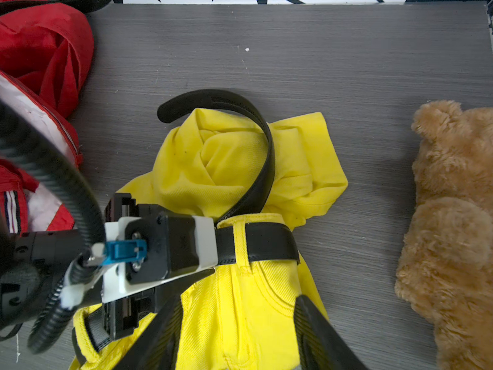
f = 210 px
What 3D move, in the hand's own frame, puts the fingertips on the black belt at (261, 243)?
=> 0.015 m right, 0.036 m down, 0.081 m forward
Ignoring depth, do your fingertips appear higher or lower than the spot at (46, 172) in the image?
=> lower
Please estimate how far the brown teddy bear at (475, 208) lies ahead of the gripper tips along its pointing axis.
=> about 0.102 m
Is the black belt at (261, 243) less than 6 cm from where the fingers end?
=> nope
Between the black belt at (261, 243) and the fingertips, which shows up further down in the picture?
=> the fingertips
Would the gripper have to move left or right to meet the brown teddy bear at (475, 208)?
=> right
